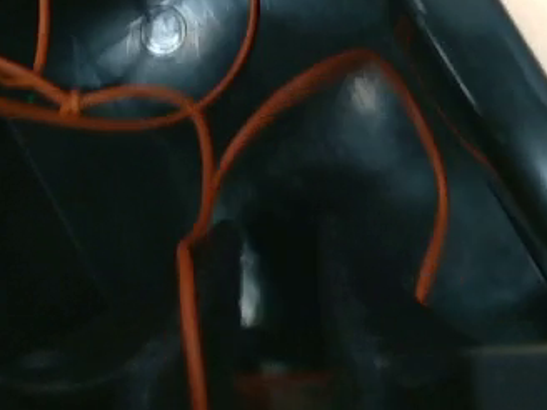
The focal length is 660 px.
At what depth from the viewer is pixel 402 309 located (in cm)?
9.1

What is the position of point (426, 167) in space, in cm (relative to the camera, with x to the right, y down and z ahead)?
(3.5, -0.9, 14.8)

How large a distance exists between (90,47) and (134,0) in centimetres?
1.6

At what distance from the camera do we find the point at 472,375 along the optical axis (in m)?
0.04

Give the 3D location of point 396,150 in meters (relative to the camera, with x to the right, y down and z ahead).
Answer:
(0.028, -0.012, 0.149)

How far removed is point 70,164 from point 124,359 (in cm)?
10.6

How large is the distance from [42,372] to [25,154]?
0.373ft

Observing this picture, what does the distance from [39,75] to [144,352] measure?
4.37 inches

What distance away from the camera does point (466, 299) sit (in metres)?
0.15

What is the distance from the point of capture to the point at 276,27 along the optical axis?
15.1 centimetres

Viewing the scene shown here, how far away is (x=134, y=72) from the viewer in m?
0.16

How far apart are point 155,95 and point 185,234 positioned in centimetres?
3.5

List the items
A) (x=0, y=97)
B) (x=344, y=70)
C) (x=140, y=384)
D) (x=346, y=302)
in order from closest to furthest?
(x=140, y=384), (x=346, y=302), (x=344, y=70), (x=0, y=97)

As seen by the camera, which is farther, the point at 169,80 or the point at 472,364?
the point at 169,80

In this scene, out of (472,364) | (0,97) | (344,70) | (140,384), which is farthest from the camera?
(0,97)

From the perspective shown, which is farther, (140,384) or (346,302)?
(346,302)

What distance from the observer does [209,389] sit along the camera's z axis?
0.373 feet

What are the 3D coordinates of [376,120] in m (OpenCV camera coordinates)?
(0.023, -0.019, 0.149)

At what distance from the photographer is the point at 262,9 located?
0.496ft

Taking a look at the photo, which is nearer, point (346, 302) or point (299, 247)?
point (346, 302)

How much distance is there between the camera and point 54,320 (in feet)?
0.53

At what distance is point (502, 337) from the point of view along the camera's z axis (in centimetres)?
15.0

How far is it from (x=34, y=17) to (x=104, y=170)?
43mm
